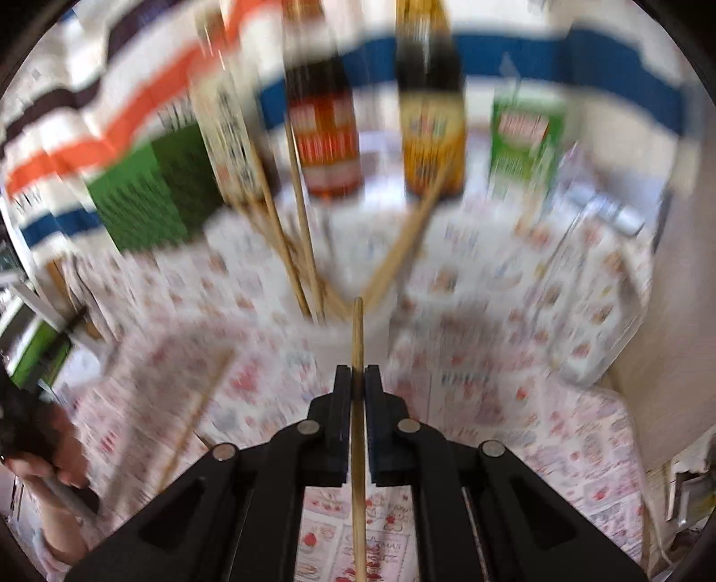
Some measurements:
Which of the spot at pixel column 132, row 237 and the spot at pixel column 337, row 98 is at the greater distance from the camera? Answer in a sentence.
Answer:
The spot at pixel column 132, row 237 is the farther one.
When you look at this photo, can you tell me which of the two, the spot at pixel column 460, row 178 or the spot at pixel column 215, row 299, is positioned farther away from the camera that took it? Tell me briefly.
Answer:
The spot at pixel column 215, row 299, I'd say.
The spot at pixel column 360, row 100 and the spot at pixel column 144, row 305: which one is nearer to the camera? Answer in a sentence.
Answer:
That would be the spot at pixel column 360, row 100.
camera to the spot at pixel column 156, row 353 distance pls
Round it. Answer in a sentence.
Answer:
The camera is 34 cm from the spot at pixel column 156, row 353.
